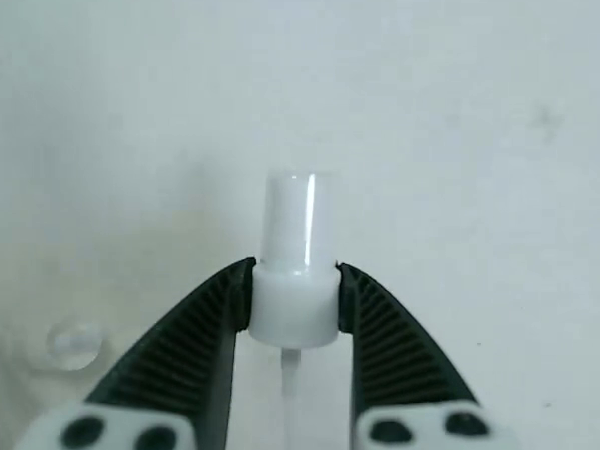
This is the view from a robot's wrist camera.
What's the distance from my viewpoint to the surface at (364, 104)?
Answer:
18.6 centimeters
Which is the closer of the two, the surface at (358, 335) or the surface at (19, 78)?
Answer:
the surface at (358, 335)
The surface at (222, 18) is how far from the surface at (364, 104)?
Answer:
6.9 centimeters
Tell me the distance between the camera and the surface at (562, 330).
Answer:
18.3 centimeters
What is the Euclidean distance between the surface at (358, 335) and the surface at (259, 146)?
Answer:
10.9 centimeters
